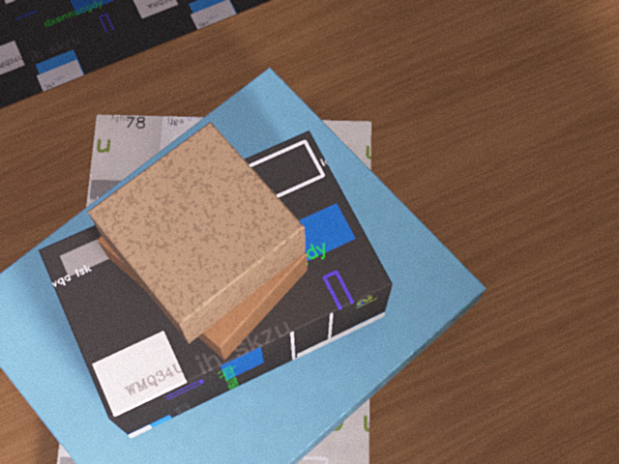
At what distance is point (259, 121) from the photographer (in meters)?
0.53

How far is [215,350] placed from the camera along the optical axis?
0.42m

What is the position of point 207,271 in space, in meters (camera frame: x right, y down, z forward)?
(-0.040, 0.015, 0.382)

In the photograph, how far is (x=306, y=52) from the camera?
59.3 cm

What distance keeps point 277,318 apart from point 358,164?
0.402 feet

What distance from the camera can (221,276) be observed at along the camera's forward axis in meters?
0.38

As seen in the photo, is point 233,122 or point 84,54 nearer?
point 233,122

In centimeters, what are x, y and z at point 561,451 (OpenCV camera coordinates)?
(13.2, 11.5, 51.1)

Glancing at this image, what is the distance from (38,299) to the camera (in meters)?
0.50

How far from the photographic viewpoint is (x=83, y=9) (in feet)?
5.34

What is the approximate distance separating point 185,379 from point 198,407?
0.190 feet

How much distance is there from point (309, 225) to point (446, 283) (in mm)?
91

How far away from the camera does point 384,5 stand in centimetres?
60.4

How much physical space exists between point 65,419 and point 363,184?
0.19m

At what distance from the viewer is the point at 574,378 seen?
52.4 cm

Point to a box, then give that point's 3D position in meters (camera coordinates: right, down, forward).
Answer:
(199, 231), at (-0.044, 0.000, 0.387)

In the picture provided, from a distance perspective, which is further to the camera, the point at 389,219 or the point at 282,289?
the point at 389,219

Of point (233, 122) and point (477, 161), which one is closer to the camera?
point (233, 122)
